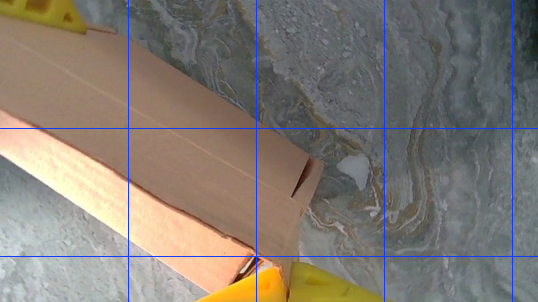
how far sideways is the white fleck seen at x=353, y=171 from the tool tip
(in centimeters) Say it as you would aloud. four centimetres to the right
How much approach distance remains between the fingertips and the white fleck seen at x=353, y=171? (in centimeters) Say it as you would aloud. twelve centimetres
